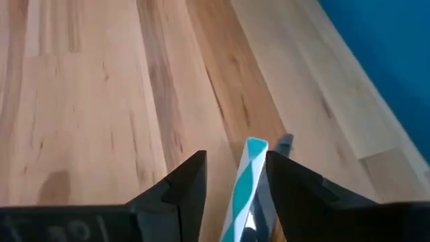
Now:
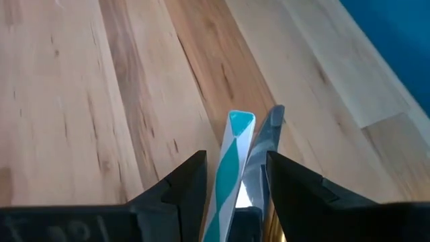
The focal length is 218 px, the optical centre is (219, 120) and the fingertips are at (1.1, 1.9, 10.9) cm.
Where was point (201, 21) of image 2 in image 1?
[226, 58]
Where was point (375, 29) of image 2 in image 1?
[375, 70]
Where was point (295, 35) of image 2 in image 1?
[305, 73]
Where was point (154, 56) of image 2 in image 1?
[185, 85]
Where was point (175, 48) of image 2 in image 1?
[203, 79]
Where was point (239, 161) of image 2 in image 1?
[253, 181]
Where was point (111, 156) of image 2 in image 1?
[147, 166]
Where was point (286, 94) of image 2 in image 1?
[296, 124]
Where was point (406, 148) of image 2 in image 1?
[398, 179]
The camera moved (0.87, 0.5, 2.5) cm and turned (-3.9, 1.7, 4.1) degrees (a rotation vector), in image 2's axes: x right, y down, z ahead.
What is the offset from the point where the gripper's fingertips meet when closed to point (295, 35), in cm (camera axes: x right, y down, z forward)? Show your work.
Match in image 1: (305, 73)
Lens distortion: small
Without the rotation = (305, 73) rotated by (3.9, -1.7, -4.1) degrees = (295, 52)
Shift in y = 52 - 35 = 17 px
Pixels from centre = 52 - 120 = -68 px
Depth = (focal length * move down - pixels from centre * move ahead) / shift = (218 * 0.5 - (-68) * 2.5) / 17 = (109 - (-170)) / 17 = 279 / 17 = 16.4 cm
Right of the camera = (x - centre x) * depth / focal length = (295 - 219) * 16.4 / 218 = 5.7 cm
Down from the camera = (y - centre y) * depth / focal length = (35 - 120) * 16.4 / 218 = -6.4 cm
From the fingertips = (right, down, depth) - fingertips = (5.7, -6.4, 16.4) - (1.1, 1.9, 10.9) = (4.6, -8.3, 5.5) cm
If I closed now, would that point be between the fingertips? no
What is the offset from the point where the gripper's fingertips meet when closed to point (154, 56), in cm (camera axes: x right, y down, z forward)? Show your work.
Match in image 1: (185, 85)
Lens distortion: small
Without the rotation = (185, 85) rotated by (3.9, -1.7, -4.1) degrees = (175, 72)
Shift in x = 175 - 154 = 21 px
Pixels from centre = 175 - 219 = -44 px
Depth = (focal length * move right - pixels from centre * move ahead) / shift = (218 * 0.87 - (-44) * 2.5) / 21 = (189.66 - (-110)) / 21 = 299.66 / 21 = 14.3 cm
Right of the camera = (x - centre x) * depth / focal length = (154 - 219) * 14.3 / 218 = -4.3 cm
Down from the camera = (y - centre y) * depth / focal length = (56 - 120) * 14.3 / 218 = -4.2 cm
From the fingertips = (right, down, depth) - fingertips = (-4.3, -4.2, 14.3) - (1.1, 1.9, 10.9) = (-5.4, -6.1, 3.4) cm
If I closed now, would that point be between the fingertips? no
